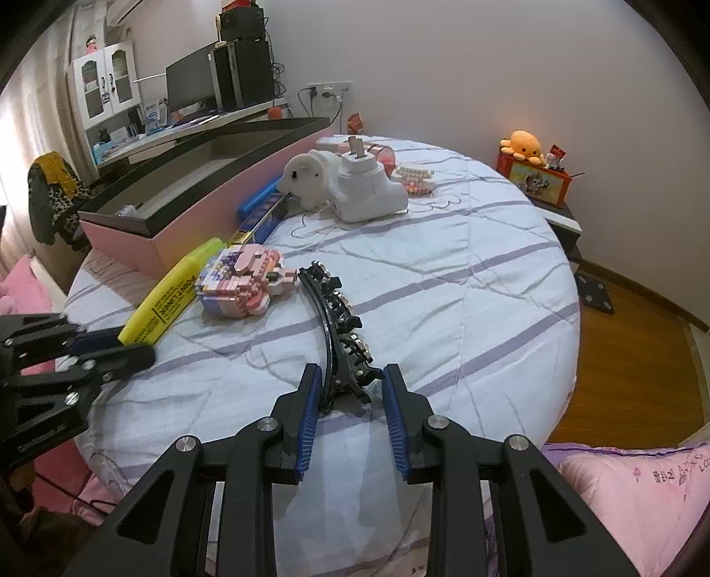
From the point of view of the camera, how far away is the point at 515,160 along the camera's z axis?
822 millimetres

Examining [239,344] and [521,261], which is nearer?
[239,344]

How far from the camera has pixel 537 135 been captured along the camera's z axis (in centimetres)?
84.0

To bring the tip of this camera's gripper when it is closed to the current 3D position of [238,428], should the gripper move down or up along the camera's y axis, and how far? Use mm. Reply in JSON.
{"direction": "down", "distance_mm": 18}

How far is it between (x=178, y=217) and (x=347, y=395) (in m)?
0.16

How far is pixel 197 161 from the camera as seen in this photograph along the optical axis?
0.36m

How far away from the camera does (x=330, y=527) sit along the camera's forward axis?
77mm

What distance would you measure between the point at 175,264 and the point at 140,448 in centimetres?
12.8

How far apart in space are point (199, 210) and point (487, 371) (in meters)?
0.22

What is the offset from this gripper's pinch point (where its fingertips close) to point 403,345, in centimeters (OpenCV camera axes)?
(2.5, -1.6, 0.2)

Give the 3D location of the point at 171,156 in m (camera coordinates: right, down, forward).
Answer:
(-0.275, -0.227, 0.312)

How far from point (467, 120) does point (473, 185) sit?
105.8 cm

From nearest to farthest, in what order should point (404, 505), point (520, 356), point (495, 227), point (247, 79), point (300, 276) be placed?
1. point (404, 505)
2. point (520, 356)
3. point (300, 276)
4. point (495, 227)
5. point (247, 79)

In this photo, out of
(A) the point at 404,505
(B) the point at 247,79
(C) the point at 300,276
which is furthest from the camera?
(B) the point at 247,79

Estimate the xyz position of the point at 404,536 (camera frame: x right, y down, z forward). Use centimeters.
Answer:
(2.0, 8.7, 7.3)

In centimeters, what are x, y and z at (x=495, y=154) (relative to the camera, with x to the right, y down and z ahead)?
(68.1, -69.9, 100.7)

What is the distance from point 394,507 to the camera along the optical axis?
81 mm

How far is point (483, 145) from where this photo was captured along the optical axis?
3.288 ft

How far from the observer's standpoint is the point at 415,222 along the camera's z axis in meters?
0.21

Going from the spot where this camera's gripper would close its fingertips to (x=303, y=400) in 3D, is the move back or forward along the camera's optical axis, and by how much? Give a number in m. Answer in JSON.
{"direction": "back", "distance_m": 0.037}

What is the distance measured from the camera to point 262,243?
203 mm

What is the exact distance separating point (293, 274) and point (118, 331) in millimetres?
126

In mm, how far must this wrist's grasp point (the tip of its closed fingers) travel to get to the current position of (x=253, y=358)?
50

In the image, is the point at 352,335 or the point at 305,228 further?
the point at 305,228

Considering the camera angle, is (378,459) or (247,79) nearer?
(378,459)

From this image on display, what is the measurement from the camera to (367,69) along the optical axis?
912mm

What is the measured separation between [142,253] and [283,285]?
12.1 cm
